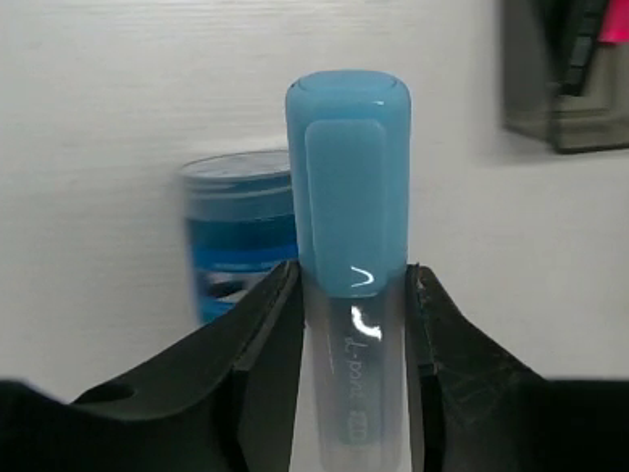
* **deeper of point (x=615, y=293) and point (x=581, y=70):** point (x=615, y=293)
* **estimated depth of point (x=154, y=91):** 299 millimetres
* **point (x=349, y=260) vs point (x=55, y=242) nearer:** point (x=349, y=260)
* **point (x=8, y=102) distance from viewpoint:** 292 millimetres
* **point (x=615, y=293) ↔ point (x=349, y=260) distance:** 289 millimetres
